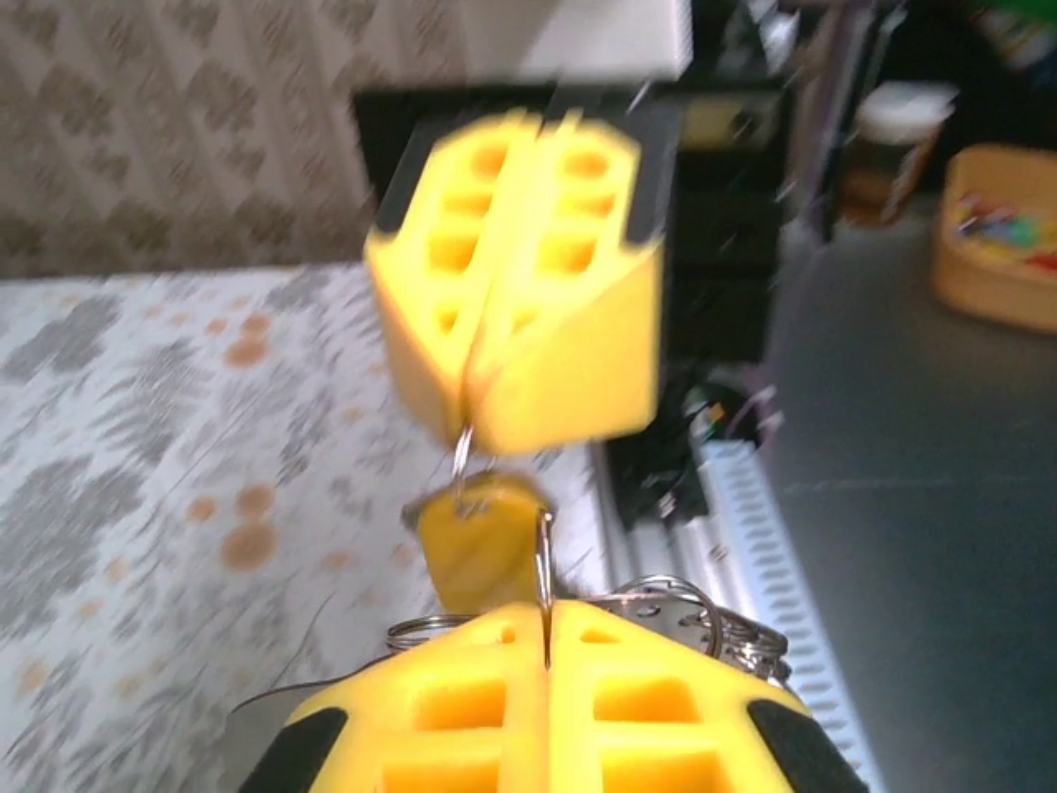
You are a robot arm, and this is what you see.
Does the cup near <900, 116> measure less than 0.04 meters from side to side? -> Nope
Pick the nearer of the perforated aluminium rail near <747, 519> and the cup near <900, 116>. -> The perforated aluminium rail
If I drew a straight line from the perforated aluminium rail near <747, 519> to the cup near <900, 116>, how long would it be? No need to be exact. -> Approx. 0.47 meters
